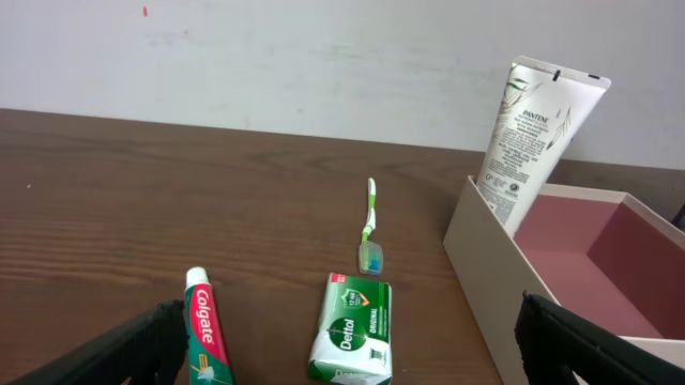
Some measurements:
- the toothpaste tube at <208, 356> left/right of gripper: left
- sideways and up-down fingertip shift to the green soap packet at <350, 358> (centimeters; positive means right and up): [0.4, -13.4]
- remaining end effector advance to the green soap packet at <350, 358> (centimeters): 9.2
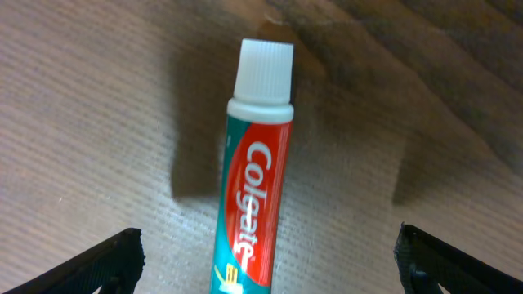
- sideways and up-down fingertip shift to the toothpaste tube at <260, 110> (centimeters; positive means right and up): [0.0, 4.7]
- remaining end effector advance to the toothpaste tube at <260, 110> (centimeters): 0.5
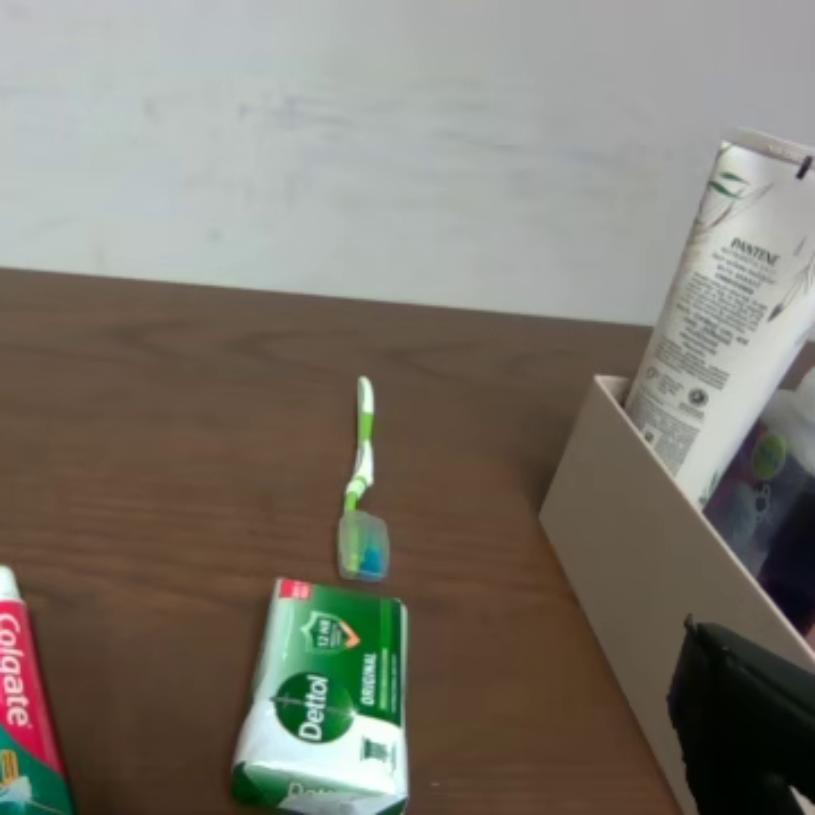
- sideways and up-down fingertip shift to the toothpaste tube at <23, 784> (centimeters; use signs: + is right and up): [-8.9, -13.3]
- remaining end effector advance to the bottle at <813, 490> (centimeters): 18.3
